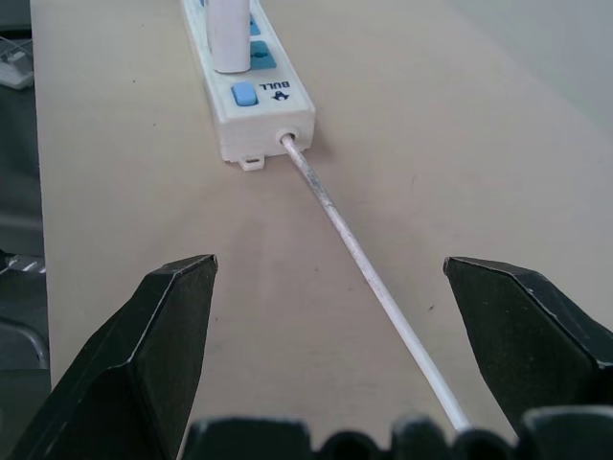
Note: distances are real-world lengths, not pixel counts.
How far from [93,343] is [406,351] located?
13.7 cm

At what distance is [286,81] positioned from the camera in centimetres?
23.5

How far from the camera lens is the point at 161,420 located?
0.212ft

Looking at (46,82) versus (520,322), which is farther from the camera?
(46,82)

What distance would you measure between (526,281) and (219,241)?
0.155 metres

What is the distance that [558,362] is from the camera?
6.3cm

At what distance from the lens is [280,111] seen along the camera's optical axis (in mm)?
219

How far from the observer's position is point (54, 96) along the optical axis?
0.254 meters

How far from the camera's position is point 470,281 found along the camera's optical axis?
91 millimetres

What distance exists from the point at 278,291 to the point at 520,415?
0.124 meters

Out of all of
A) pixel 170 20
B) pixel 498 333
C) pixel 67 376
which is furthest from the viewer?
pixel 170 20

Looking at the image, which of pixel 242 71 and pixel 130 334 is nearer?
pixel 130 334

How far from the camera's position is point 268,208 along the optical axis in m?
0.220

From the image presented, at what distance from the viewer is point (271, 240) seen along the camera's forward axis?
206mm

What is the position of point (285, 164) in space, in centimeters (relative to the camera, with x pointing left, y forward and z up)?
(1.0, 24.5, 4.2)

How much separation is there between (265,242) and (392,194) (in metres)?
0.091

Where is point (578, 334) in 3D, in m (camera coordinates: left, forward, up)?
(-0.045, 0.061, -0.017)

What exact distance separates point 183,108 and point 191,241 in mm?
113

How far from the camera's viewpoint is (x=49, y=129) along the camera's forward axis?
23.6 cm

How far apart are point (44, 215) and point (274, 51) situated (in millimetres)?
172

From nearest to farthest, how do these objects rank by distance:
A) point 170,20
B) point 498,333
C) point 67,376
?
point 67,376 → point 498,333 → point 170,20

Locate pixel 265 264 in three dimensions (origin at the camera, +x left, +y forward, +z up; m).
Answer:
(0.018, 0.195, -0.018)

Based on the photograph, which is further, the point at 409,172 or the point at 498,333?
the point at 409,172
